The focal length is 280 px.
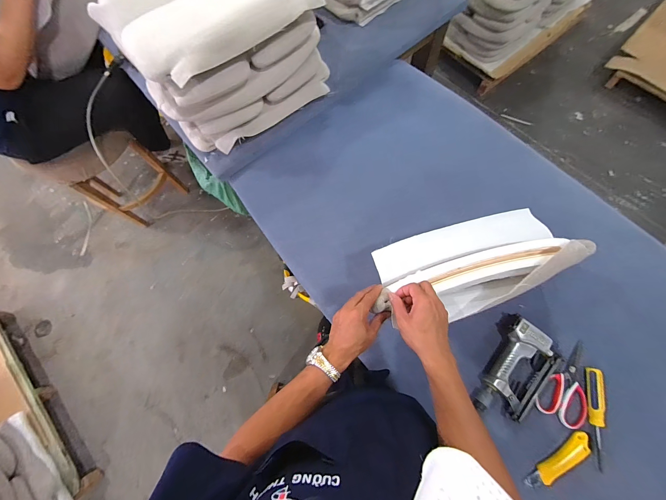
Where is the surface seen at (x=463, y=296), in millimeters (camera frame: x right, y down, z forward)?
(245, 88, 529)

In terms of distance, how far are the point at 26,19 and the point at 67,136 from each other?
1.350 ft

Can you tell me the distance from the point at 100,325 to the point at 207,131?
138.4cm

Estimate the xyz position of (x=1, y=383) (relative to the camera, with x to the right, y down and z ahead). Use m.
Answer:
(-1.552, 0.623, 1.314)

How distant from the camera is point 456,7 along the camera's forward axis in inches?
40.14

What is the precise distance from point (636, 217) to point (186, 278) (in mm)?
2455

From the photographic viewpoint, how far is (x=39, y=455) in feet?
3.838

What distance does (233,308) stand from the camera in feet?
4.880

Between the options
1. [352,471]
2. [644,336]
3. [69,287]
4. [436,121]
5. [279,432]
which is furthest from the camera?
[69,287]

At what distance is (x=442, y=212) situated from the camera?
0.840 meters

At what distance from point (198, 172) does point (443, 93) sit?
37.22 inches

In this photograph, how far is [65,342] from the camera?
4.838 ft

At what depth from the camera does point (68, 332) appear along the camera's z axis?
1494mm

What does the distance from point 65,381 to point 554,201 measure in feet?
7.214

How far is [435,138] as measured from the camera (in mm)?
867

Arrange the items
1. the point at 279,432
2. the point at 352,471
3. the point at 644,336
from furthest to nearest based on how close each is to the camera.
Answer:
the point at 644,336 → the point at 279,432 → the point at 352,471

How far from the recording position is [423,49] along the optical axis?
1173 mm

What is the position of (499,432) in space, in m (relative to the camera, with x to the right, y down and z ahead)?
(0.360, 0.394, 0.607)

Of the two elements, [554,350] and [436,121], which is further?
[436,121]

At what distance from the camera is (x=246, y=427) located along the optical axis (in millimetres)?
410

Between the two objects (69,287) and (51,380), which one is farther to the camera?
(69,287)

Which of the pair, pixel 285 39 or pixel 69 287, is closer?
pixel 285 39

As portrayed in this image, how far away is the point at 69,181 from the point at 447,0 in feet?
5.317
